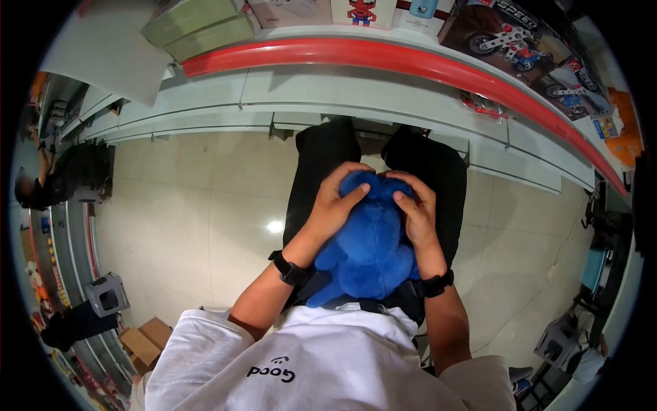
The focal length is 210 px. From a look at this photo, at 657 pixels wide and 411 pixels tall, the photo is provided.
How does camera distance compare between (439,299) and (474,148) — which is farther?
(474,148)

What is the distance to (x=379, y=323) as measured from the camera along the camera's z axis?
32.4 cm

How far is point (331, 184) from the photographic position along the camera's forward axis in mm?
313

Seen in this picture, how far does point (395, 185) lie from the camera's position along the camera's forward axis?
0.312 m

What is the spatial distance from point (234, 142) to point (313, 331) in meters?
1.018

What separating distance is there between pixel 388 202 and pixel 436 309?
21.9 cm

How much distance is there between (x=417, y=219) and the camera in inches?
11.78

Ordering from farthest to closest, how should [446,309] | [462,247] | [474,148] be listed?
1. [462,247]
2. [474,148]
3. [446,309]

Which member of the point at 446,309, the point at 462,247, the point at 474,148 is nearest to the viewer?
the point at 446,309

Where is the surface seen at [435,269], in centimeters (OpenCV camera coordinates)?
(18.6, 11.3, 32.0)

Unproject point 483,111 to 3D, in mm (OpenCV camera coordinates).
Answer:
(449, -271, 442)

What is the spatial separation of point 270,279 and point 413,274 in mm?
267

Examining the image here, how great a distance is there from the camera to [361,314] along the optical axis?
1.094 ft

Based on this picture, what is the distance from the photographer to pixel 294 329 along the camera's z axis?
0.325 metres

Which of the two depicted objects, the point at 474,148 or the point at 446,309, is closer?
the point at 446,309

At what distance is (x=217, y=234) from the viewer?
107.8 cm

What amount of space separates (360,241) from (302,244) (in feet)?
0.300

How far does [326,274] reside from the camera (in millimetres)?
358

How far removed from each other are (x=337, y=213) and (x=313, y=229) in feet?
0.158

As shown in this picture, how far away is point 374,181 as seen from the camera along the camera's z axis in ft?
1.020

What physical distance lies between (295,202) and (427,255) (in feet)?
0.882

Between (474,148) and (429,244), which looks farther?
(474,148)

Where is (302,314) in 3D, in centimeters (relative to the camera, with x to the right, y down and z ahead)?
(-5.2, 21.8, 37.6)
